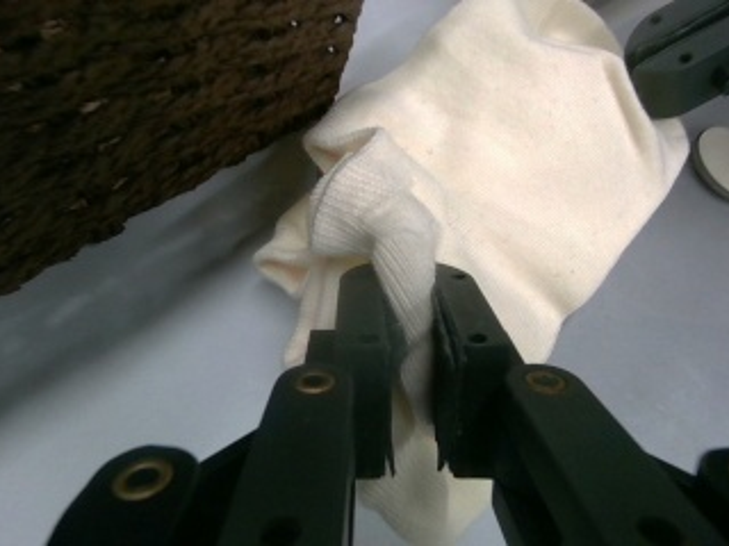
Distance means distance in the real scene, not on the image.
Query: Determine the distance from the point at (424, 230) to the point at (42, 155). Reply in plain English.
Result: I'd say 8.0 cm.
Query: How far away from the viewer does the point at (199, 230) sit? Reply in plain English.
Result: About 14.2 cm from the camera.
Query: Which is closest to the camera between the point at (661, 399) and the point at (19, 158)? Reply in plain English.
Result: The point at (19, 158).
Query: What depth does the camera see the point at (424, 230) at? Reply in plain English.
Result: Approximately 9.1 cm.
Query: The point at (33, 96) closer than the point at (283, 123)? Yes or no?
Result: Yes
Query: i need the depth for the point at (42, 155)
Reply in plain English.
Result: I'd estimate 10.0 cm.
